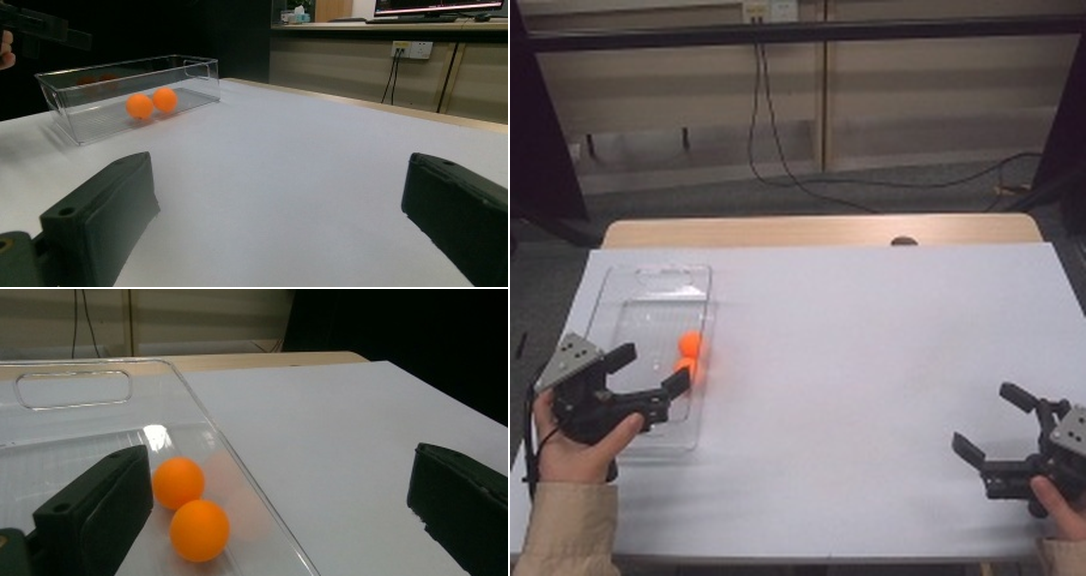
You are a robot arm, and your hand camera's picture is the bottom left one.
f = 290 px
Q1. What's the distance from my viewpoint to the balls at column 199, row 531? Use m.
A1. Around 0.180 m

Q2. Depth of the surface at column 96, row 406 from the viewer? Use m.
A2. Around 0.270 m

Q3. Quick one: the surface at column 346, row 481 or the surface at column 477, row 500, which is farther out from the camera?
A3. The surface at column 346, row 481

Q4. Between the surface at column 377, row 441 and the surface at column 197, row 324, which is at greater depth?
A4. The surface at column 197, row 324

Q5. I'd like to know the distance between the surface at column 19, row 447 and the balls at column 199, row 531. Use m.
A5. Around 0.188 m

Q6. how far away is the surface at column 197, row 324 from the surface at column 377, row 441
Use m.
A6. Around 1.415 m

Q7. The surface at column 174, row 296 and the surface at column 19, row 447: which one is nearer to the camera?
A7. The surface at column 19, row 447

